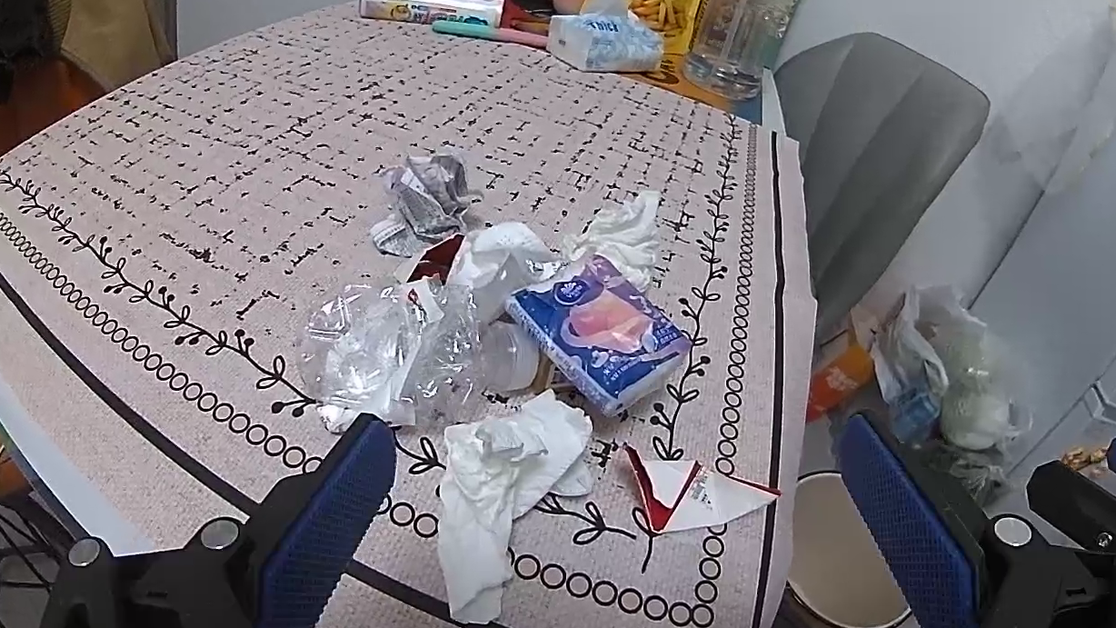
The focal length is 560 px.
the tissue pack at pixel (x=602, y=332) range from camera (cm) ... 24.0
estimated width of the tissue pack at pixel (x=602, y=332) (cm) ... 6.8
